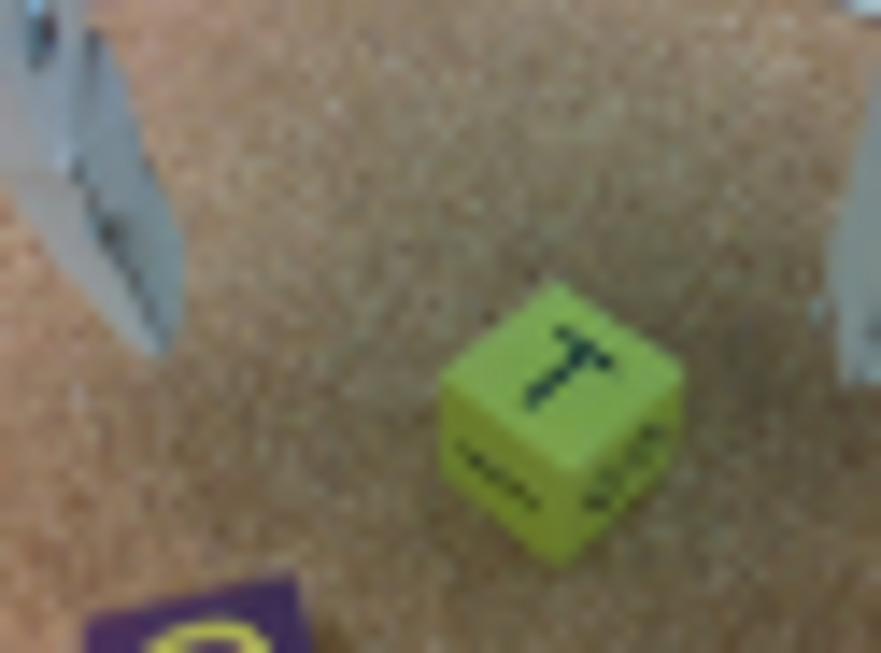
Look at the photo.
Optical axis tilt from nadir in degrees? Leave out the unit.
40
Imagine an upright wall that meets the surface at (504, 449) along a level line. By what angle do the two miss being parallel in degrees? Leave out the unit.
1
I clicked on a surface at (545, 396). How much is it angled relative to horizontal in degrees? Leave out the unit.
2
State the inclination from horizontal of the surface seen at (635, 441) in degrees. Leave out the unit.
87
